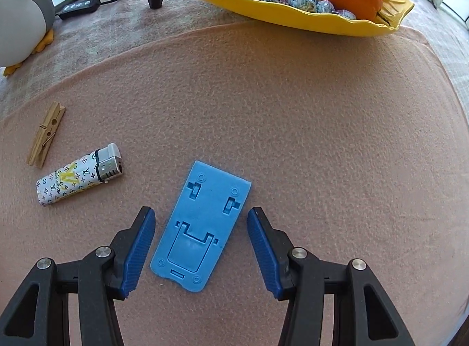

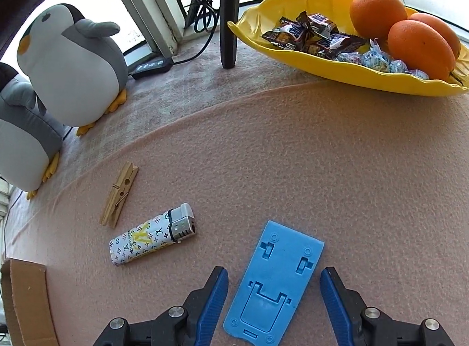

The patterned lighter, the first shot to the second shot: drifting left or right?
Right
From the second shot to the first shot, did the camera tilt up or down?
Down
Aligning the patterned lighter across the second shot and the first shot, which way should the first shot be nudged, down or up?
Down
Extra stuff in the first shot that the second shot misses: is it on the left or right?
Right
